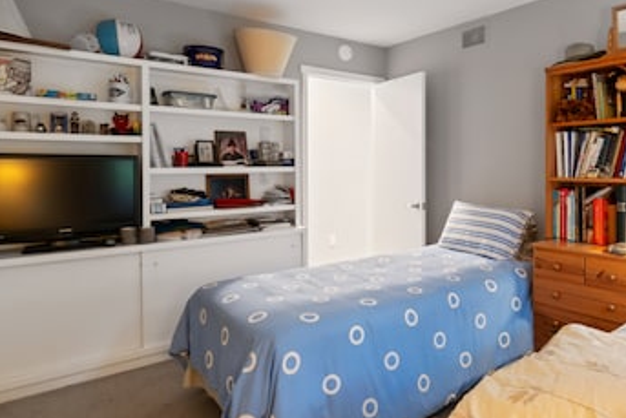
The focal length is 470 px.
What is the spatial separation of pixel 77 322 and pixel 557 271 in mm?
2826

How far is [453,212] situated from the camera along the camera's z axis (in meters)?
3.40

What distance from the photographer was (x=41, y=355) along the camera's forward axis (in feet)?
10.3

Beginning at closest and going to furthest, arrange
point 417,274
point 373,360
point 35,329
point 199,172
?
point 373,360 < point 417,274 < point 35,329 < point 199,172

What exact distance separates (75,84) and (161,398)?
2.03 m

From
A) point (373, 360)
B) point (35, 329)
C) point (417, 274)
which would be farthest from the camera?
point (35, 329)

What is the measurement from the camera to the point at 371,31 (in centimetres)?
398

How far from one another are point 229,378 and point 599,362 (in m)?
1.50

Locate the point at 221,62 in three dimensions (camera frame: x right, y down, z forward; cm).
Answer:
(-63, -111, 370)

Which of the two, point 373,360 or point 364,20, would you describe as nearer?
point 373,360

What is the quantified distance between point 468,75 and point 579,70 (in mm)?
1164

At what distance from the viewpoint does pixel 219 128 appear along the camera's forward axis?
387 centimetres

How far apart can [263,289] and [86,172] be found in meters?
1.52

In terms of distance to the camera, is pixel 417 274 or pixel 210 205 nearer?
pixel 417 274

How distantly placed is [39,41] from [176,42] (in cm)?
85

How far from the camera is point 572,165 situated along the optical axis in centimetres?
257

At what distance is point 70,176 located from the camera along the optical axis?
129 inches

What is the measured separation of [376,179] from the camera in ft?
14.2

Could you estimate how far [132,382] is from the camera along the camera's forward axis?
314 centimetres

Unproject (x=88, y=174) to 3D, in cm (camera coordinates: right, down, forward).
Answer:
(-133, -23, 331)

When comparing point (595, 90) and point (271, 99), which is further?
point (271, 99)

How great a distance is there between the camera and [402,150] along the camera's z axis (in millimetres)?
3947

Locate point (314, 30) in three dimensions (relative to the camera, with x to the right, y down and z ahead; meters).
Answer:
(0.05, -1.55, 4.04)
